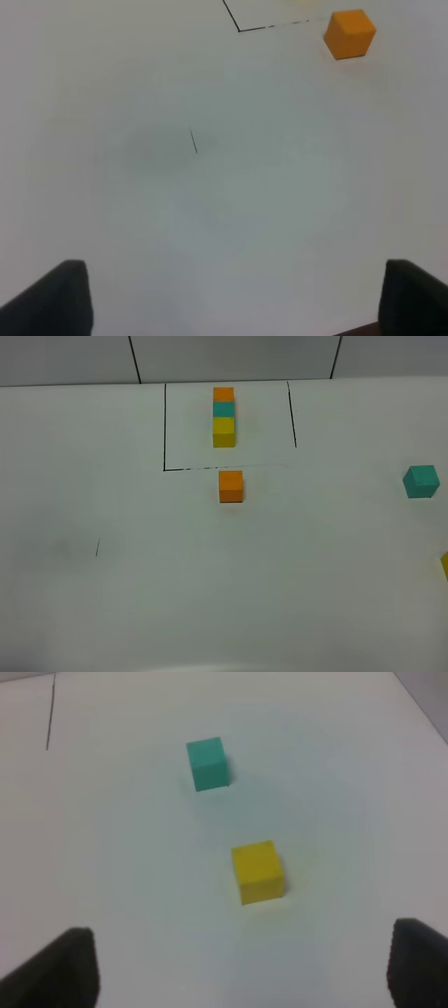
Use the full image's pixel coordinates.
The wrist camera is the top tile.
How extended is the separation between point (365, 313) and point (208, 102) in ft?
0.83

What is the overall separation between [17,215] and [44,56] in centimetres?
21.5

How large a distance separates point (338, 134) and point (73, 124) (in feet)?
0.93

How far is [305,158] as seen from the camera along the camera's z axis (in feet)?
1.15

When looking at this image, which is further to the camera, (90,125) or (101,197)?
(90,125)

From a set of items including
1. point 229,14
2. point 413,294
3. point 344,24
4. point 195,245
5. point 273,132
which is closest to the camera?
point 413,294

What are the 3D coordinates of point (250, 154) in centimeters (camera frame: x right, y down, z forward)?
(2.8, 0.2, 35.3)

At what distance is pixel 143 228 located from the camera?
30.8cm

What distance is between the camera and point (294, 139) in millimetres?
364

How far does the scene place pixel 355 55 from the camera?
0.43 meters

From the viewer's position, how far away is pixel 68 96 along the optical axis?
1.293ft

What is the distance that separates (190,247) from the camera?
0.30m

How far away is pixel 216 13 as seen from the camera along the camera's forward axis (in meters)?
0.48

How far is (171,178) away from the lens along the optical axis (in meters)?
0.34

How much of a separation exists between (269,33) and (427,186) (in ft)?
0.87

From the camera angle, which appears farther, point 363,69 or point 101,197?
point 363,69

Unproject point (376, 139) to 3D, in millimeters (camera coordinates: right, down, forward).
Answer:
(161, -14, 364)
